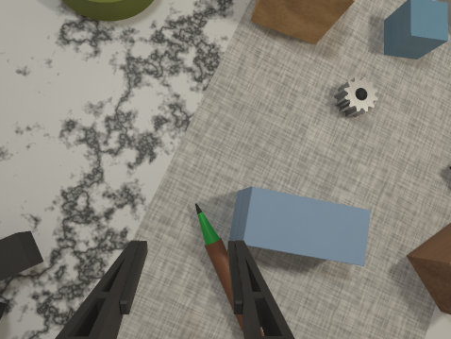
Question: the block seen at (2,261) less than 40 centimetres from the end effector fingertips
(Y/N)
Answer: Y

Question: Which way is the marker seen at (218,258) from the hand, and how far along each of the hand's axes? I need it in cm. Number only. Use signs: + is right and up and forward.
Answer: (1.5, -8.3, 11.3)

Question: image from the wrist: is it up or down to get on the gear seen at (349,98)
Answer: up

